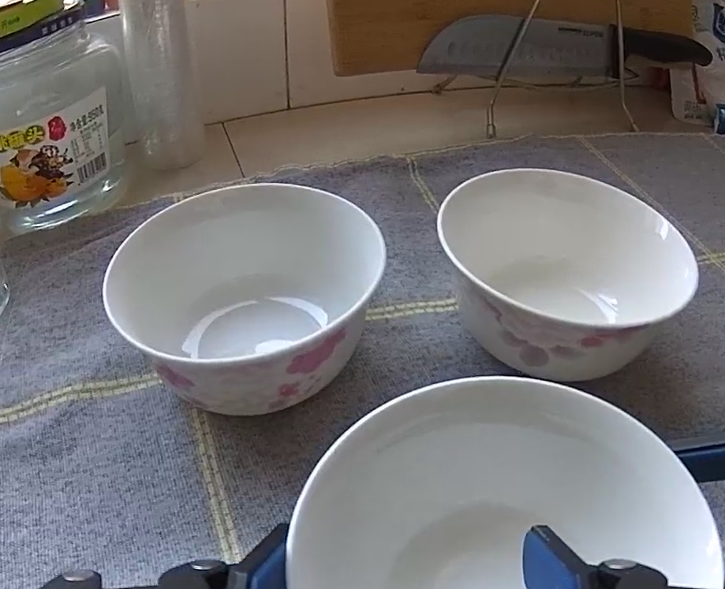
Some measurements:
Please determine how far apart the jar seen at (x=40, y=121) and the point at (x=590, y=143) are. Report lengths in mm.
Around 381 millimetres.
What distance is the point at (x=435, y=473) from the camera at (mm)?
159 millimetres, roughly.
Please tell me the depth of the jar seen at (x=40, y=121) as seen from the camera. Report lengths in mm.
About 291 millimetres.
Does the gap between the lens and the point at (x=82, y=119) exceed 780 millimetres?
No
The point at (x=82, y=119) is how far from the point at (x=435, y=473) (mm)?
roughly 288 millimetres
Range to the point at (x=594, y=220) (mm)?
It's about 268 millimetres away.
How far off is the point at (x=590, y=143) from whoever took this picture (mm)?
I'd estimate 426 millimetres.
